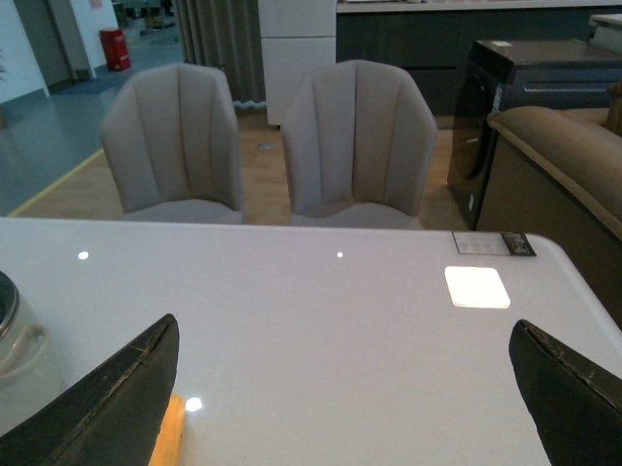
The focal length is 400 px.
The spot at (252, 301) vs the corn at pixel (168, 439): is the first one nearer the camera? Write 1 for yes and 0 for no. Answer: 0
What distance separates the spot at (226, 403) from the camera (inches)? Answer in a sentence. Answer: The range from the camera to the spot at (226, 403) is 18.8 in.
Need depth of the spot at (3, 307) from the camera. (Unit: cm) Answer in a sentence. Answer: The z-distance from the camera to the spot at (3, 307) is 42.2 cm.
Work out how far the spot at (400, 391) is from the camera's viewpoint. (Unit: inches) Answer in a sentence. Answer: The z-distance from the camera to the spot at (400, 391) is 19.5 in.
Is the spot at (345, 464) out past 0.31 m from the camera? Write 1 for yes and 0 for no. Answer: 1
